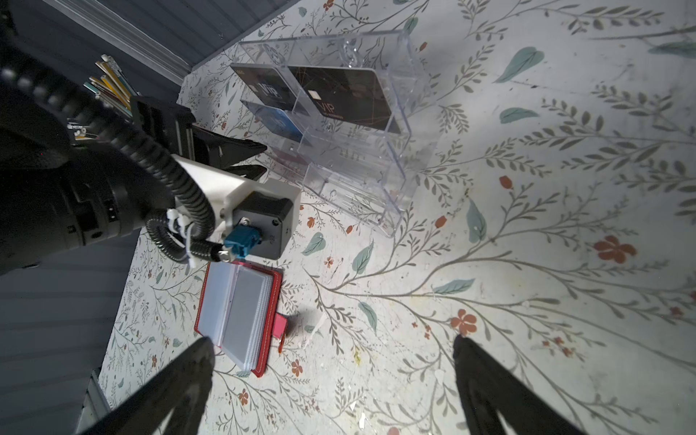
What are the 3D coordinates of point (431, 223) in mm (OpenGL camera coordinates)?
(76, -7, -197)

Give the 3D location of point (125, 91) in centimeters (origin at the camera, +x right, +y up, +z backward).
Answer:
(-31.4, 17.0, -36.1)

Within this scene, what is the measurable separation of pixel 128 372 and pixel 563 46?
72.8 centimetres

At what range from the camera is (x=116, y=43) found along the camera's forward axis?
1.848 feet

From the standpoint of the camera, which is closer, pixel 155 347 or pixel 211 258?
pixel 211 258

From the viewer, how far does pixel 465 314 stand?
0.170 m

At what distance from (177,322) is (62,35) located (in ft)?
1.990

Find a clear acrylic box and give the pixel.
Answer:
(395,162)

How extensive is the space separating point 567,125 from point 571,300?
0.341ft

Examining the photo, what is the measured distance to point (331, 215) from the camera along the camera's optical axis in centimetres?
25.8

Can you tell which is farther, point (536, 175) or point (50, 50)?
point (50, 50)

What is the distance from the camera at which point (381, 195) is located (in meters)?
0.227

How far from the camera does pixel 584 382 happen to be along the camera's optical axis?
0.132m

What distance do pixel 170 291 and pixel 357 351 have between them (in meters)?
0.382

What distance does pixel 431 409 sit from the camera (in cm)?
17.0

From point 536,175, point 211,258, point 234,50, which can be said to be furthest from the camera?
point 234,50

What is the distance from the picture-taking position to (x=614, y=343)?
129 mm

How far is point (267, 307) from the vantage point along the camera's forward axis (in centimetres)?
27.2
